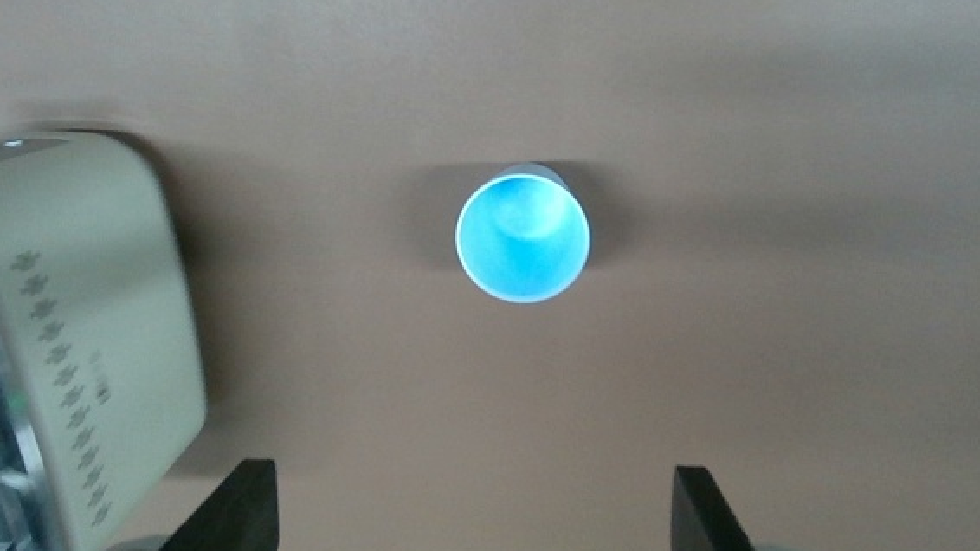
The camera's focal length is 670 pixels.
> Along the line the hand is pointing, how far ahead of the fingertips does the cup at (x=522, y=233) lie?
~31 cm.
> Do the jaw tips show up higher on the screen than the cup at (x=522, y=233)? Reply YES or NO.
NO.
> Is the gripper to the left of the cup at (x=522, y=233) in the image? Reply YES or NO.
YES.
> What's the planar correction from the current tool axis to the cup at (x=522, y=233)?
Right by 1 cm, up by 5 cm.
